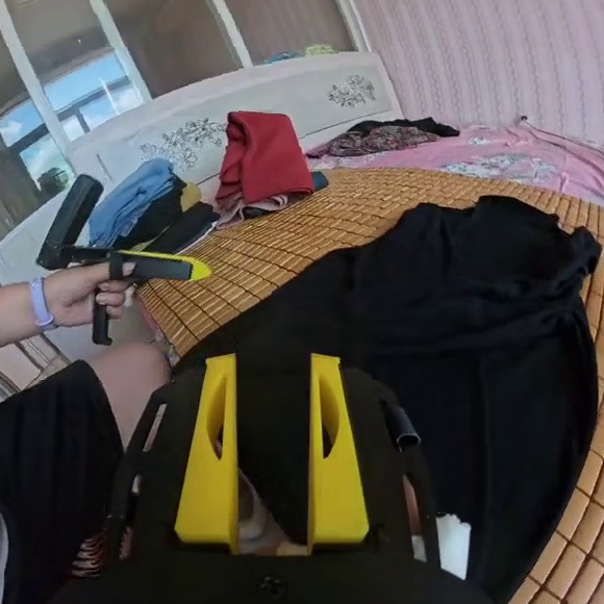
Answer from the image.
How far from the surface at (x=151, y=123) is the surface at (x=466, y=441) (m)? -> 1.356
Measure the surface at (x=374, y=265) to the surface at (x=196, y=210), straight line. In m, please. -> 0.553
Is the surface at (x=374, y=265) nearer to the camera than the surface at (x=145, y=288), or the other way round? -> surface at (x=374, y=265)
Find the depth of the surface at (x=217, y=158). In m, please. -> 1.162
